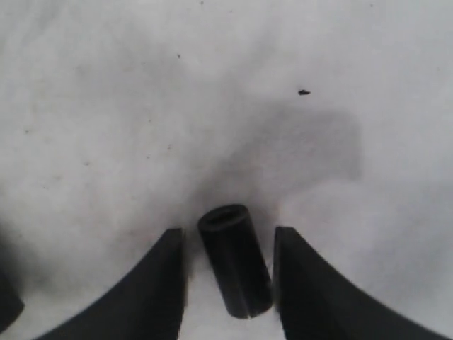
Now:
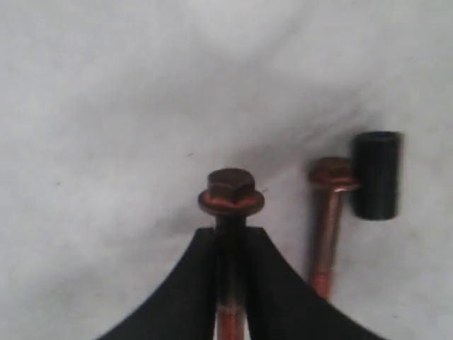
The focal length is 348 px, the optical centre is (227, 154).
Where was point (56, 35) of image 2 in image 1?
out of view
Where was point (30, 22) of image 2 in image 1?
out of view
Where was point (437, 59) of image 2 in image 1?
[53, 63]
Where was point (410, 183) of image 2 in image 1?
[109, 243]
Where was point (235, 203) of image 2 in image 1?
moved
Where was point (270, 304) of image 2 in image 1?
on the gripper
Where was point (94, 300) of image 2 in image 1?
out of view
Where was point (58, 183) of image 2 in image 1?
out of view
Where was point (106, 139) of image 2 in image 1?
out of view
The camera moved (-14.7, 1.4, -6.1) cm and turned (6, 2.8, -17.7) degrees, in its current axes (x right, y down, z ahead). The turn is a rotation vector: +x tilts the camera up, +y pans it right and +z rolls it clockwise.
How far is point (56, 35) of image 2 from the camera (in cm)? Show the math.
Same point in image 1: out of view, so can't triangulate
Estimated depth ~ 12.3 cm
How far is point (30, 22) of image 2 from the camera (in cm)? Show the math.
Same point in image 1: out of view, so can't triangulate
Estimated depth ~ 12.0 cm
